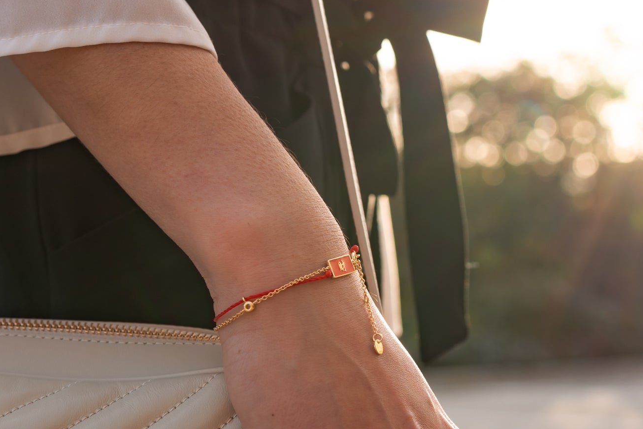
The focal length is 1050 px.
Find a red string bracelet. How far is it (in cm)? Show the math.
Pixel: (316, 275)
Endpoints: (214, 318), (364, 284)
Span in pixels = sqrt((364 - 214)^2 + (318 - 284)^2) = 154 px
Actual span: about 5.8 cm
Distance = focal length * actual span / span in pixels = 1050 * 5.8 / 154 = 39.5 cm
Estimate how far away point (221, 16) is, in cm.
48.6
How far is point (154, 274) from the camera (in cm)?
47.3
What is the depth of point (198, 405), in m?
0.419
